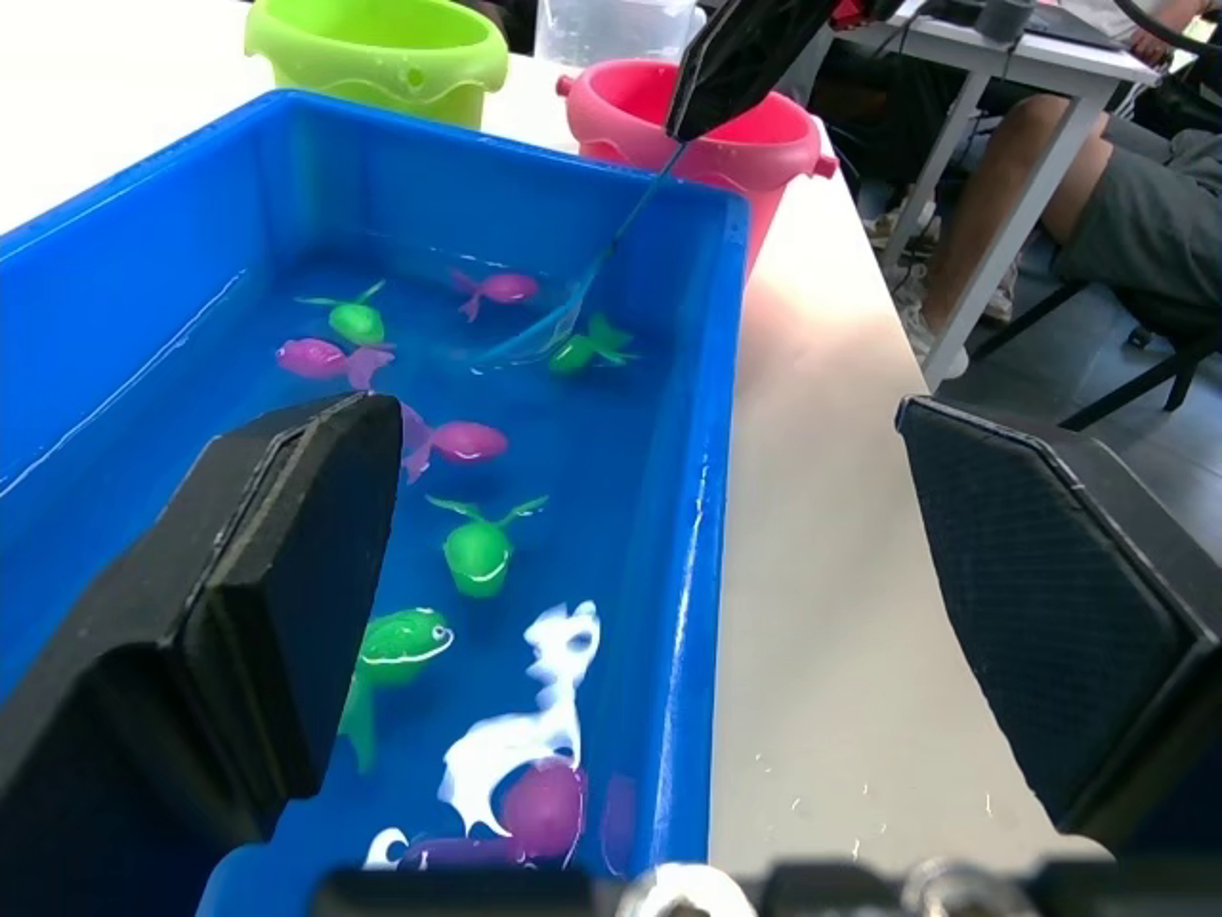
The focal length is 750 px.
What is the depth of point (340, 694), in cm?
7.6
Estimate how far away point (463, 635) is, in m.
0.201
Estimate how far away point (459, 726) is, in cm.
18.3
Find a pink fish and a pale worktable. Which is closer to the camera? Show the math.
Pink fish: pixel (312, 358), depth: about 27.7 cm
Pale worktable: pixel (812, 619), depth: about 24.3 cm
Compare the depths: 24.3 < 27.7
Closer to the camera: pale worktable
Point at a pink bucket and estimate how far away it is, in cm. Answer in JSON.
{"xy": [766, 167], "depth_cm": 30.6}
